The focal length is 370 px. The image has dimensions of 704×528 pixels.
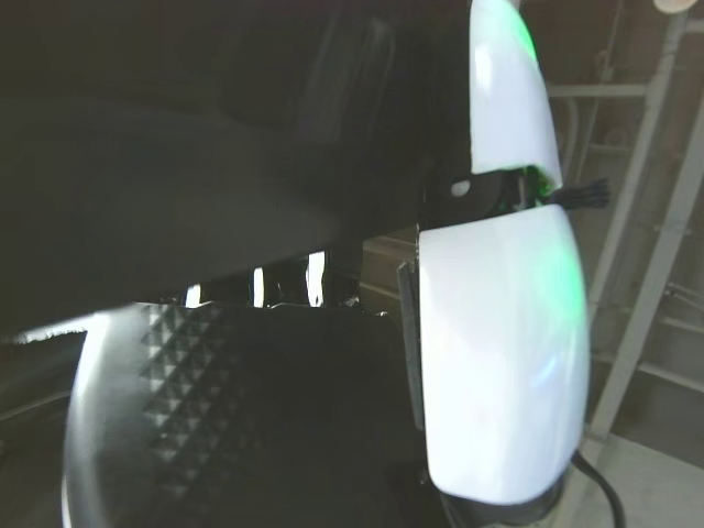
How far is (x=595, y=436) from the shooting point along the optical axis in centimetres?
223.1

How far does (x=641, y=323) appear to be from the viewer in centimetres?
192.6

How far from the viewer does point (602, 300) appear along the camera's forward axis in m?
2.00
